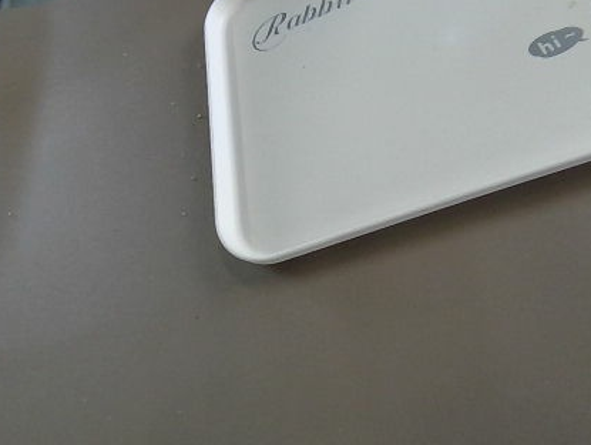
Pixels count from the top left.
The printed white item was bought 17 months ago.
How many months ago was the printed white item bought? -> 17 months
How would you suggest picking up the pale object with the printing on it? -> Grip it by its raised edge
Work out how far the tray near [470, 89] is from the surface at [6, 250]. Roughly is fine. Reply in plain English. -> Straight line: 32 centimeters.
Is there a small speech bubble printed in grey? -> Yes
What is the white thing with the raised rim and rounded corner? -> A tray
